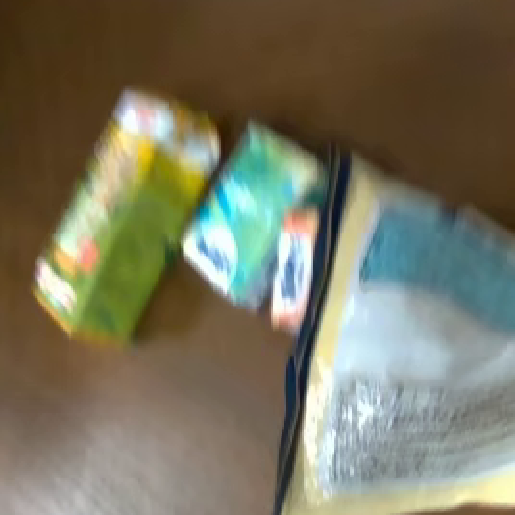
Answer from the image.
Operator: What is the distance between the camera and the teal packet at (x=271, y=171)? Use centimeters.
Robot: 29.4cm
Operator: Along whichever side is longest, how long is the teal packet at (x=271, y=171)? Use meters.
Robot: 0.077m
